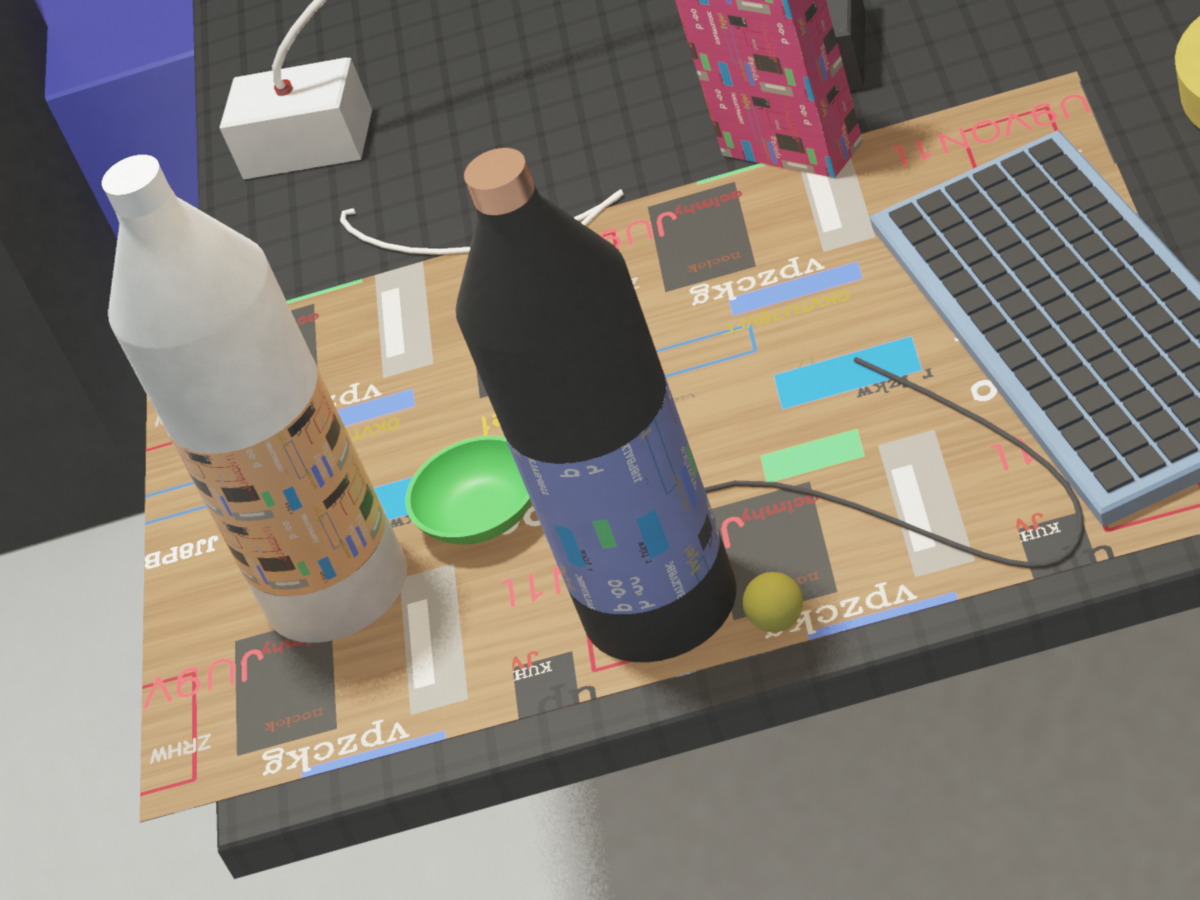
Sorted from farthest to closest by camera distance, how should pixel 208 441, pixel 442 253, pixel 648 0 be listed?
pixel 648 0 > pixel 442 253 > pixel 208 441

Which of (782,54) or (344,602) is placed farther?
(782,54)

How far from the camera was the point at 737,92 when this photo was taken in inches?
66.68

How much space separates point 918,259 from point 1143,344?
16.4cm

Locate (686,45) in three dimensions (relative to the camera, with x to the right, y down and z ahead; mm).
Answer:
(59, -277, 1848)

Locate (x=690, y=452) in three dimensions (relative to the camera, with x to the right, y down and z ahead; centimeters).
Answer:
(4.7, 0.1, 140.5)

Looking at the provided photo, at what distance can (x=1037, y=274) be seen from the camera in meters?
1.562

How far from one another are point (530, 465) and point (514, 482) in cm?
21.0

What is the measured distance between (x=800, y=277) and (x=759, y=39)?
148 millimetres

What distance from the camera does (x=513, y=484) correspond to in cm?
157.3

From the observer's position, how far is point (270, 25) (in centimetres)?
200.8

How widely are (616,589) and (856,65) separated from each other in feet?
1.598

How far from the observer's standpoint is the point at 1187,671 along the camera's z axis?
2.421 metres

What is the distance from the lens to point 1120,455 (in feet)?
4.750

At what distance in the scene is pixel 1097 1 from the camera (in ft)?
5.770

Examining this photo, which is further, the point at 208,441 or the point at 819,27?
the point at 819,27

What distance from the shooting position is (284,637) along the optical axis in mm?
1542
